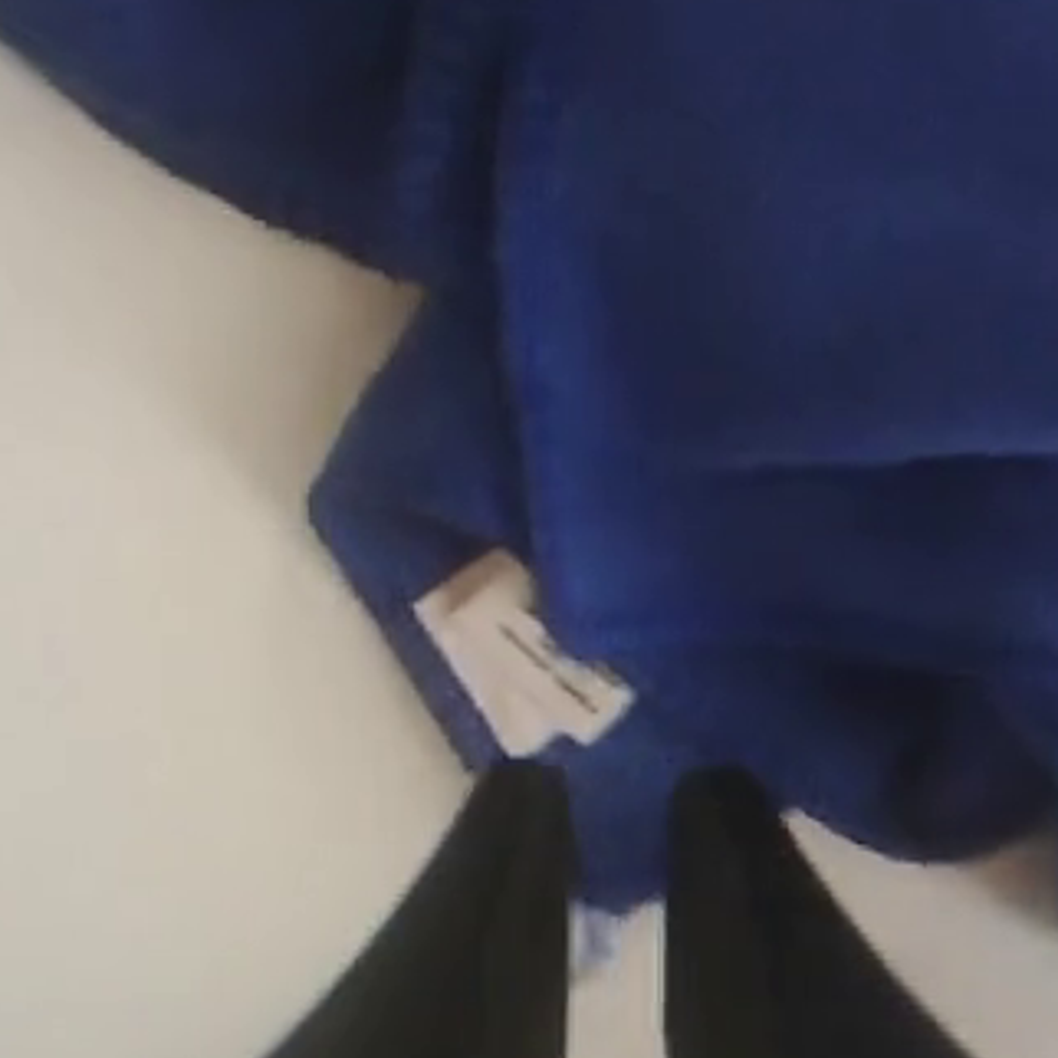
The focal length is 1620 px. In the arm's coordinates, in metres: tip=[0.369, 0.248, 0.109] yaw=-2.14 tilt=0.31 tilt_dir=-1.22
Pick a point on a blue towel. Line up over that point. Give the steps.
Blue towel: at (980, 234)
Where the gripper would land: (466, 621)
Error right in the image: about 0.044 m
Error up in the image: about 0.050 m
Image right, in the arm's axes = (cos(yaw), sin(yaw)) = (cos(-2.14), sin(-2.14)) = (-0.539, -0.842)
Image up, in the arm's axes = (-sin(yaw), cos(yaw)) = (0.842, -0.539)
Move = error right * image right + error up * image up = 0.044 * (-0.539, -0.842) + 0.050 * (0.842, -0.539) = (0.018, -0.064) m
New position = tip + move = (0.369, 0.248) + (0.018, -0.064) = (0.387, 0.184) m
Length of the move = sqrt(0.018^2 + (-0.064)^2) = 0.066 m
Lined up before moving (within 0.02 m)? 0.066 >= 0.02, so no
